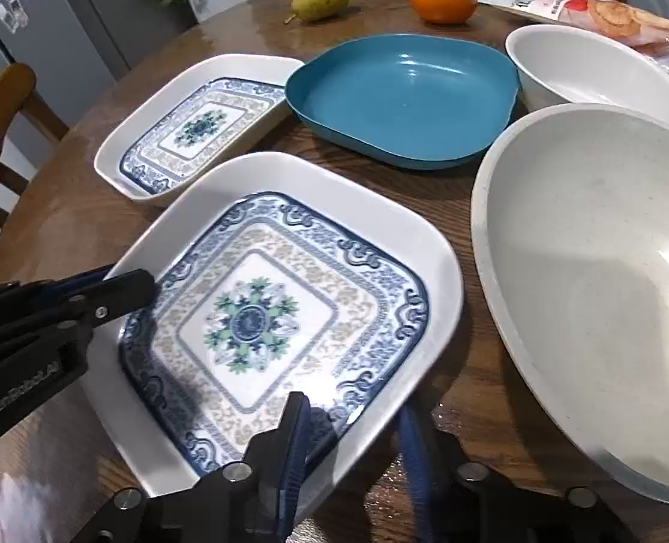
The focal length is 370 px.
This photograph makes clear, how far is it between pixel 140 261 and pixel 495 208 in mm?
163

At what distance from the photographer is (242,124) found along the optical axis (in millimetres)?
232

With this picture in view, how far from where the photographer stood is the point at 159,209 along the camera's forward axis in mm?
212

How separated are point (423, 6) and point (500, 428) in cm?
32.9

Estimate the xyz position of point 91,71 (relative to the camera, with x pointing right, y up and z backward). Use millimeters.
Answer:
(-739, 630, -827)

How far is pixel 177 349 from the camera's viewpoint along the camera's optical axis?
15.4 cm

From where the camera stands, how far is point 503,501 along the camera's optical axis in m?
0.061

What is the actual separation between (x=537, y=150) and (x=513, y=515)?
0.112 metres

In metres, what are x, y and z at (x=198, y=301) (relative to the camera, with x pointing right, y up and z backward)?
(-0.063, -0.013, -0.165)

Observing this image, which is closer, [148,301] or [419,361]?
[419,361]

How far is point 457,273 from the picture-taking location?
131mm

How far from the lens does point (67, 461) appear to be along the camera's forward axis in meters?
0.137

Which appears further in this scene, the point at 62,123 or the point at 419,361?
the point at 62,123

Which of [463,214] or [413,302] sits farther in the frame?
[463,214]

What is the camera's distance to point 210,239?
0.597ft

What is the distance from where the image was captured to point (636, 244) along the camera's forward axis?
0.392 ft

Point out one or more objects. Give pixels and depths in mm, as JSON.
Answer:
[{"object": "big bowl", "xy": [644, 305], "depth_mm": 113}, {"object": "blue dish", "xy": [404, 95], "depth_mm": 212}]

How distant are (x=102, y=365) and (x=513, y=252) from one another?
7.09 inches
